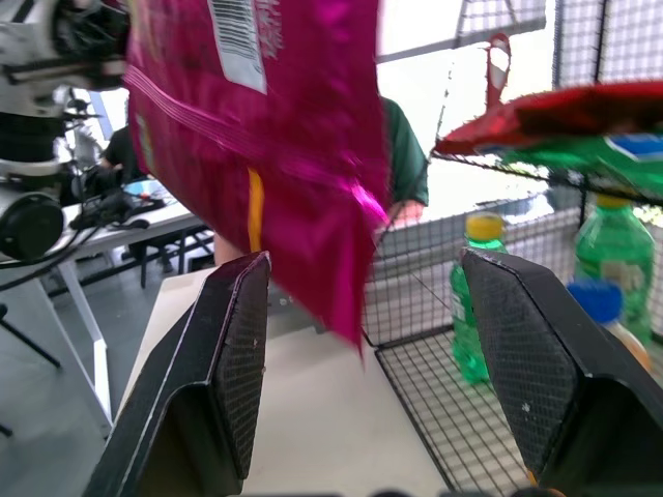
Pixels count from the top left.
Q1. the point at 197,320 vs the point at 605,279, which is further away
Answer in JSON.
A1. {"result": "point at 605,279"}

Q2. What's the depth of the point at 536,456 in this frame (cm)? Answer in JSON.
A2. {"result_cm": 6.9}

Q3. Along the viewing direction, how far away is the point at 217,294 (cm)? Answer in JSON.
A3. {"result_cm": 7.5}

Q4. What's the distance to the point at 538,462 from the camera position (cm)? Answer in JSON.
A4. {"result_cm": 6.8}

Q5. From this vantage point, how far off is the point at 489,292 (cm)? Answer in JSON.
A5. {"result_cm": 8.8}

